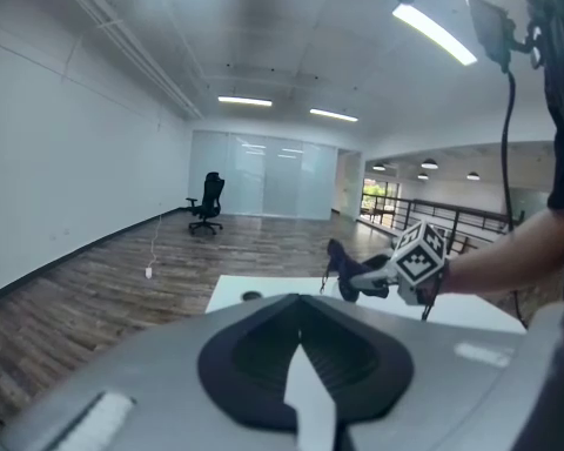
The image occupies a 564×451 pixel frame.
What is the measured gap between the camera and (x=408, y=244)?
10.21 inches

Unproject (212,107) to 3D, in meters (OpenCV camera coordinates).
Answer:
(-1.843, -2.983, 3.842)

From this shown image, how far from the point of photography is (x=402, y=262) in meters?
0.263

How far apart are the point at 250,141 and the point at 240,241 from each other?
107.93 inches

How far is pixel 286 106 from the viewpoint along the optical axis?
403.5 cm

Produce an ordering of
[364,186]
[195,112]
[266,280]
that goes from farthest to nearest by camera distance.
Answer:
[364,186]
[195,112]
[266,280]

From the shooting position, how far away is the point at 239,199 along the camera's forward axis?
4.490 meters

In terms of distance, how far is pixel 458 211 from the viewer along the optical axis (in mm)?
2280

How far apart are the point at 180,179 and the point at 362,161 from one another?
4.901 meters

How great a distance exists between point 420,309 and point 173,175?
4.585m

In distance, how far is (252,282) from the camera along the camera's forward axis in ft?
1.828

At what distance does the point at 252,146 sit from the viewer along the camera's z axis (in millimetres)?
4213

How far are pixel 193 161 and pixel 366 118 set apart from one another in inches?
192.76

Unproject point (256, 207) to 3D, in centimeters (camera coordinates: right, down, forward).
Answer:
(-66.3, -47.3, 459.6)

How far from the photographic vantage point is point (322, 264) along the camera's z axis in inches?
90.31

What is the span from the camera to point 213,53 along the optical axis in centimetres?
237.1

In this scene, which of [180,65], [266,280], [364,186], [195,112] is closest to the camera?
[266,280]

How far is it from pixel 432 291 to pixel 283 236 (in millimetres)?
2986

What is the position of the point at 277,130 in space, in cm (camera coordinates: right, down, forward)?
(-12.8, -242.8, 418.2)

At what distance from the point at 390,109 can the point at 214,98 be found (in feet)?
14.892

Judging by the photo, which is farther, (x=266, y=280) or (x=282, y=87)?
(x=282, y=87)

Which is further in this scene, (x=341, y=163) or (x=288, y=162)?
(x=341, y=163)
